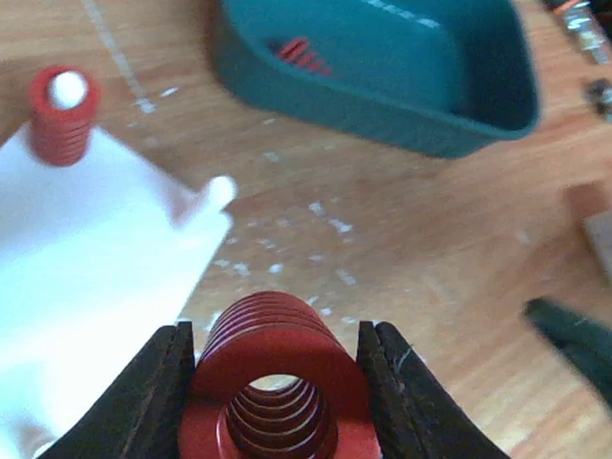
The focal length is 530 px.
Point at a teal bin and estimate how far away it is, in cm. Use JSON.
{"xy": [374, 123], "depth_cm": 35.0}
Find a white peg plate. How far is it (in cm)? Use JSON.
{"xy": [33, 279], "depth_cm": 24.5}
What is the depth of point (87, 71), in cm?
31.8
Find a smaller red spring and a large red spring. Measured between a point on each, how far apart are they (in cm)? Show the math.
Smaller red spring: pixel (63, 116), depth ≈ 23.1 cm
Large red spring: pixel (278, 409), depth ≈ 10.1 cm
Difference across the image ≈ 11.5 cm
Depth difference = 23.1 - 10.1 = 13.0 cm
Total distance = √(difference across the image² + depth difference²) = √(11.5² + 13.0²) = 17.4 cm
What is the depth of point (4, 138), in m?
0.281
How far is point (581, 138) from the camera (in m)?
0.498
